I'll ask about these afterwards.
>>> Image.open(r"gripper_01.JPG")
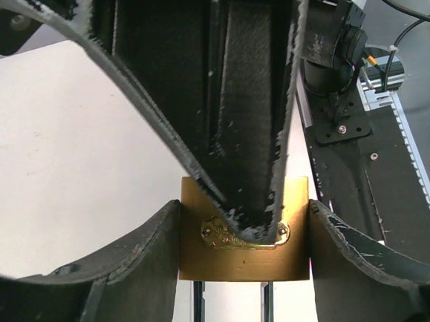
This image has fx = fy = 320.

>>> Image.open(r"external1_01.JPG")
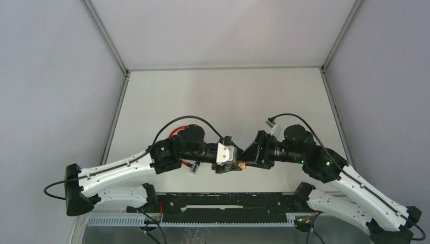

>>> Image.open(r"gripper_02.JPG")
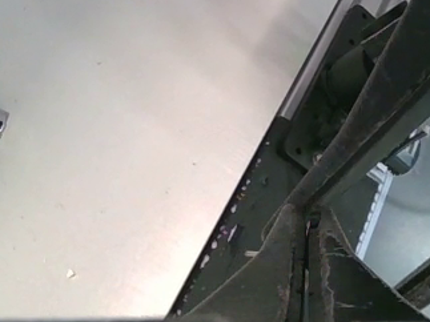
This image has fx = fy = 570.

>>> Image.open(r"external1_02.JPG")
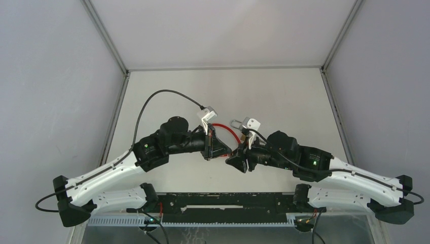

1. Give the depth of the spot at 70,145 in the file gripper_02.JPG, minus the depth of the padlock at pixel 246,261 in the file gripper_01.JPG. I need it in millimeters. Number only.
288
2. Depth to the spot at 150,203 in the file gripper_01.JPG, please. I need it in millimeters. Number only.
463
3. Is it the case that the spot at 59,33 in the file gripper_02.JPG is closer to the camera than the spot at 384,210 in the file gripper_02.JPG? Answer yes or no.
Yes.
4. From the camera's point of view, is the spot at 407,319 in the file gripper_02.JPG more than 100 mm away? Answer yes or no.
No.
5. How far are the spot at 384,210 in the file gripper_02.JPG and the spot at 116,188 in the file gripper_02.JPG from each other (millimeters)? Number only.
249
